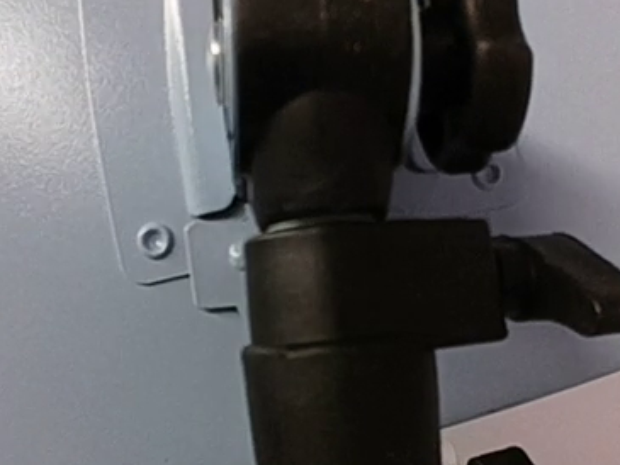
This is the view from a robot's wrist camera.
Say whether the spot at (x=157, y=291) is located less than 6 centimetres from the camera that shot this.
no
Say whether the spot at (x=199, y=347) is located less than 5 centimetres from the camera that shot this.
no
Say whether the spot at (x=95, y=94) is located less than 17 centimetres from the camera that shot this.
yes
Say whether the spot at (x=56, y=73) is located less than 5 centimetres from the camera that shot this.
no
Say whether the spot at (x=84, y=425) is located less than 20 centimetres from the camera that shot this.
yes
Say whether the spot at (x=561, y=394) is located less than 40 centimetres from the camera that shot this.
no
